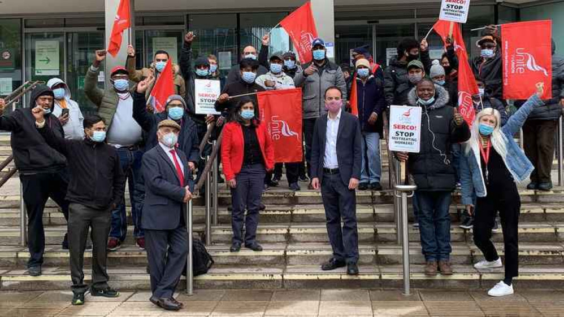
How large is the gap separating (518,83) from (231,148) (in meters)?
3.87

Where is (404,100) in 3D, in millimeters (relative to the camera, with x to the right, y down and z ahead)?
(1733, -828, 8758)

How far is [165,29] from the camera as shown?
56.5 feet

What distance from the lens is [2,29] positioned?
57.6 feet

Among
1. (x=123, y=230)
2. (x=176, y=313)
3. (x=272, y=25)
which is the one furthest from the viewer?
(x=272, y=25)

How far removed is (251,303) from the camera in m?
6.73

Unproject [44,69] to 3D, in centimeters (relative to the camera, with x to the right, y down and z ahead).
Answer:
(-683, -258, 1781)

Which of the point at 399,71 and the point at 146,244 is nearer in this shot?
the point at 146,244

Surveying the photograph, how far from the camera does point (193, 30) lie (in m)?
17.1

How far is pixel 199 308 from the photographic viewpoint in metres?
6.57

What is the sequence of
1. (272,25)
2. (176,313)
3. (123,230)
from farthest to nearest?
1. (272,25)
2. (123,230)
3. (176,313)

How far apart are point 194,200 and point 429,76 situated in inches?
153

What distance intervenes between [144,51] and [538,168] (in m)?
11.8

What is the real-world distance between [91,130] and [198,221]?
94.1 inches

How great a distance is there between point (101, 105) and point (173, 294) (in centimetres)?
279

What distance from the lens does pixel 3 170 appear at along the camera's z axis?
11.6 metres

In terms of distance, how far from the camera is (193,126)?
7.86 meters

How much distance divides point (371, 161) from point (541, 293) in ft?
9.89

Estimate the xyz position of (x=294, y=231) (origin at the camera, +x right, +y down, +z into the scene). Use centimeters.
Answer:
(16, 97, 816)

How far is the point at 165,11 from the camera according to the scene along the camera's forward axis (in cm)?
1692

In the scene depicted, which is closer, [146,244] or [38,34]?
[146,244]

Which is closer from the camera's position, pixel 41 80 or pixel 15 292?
pixel 15 292

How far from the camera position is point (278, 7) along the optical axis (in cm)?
1634
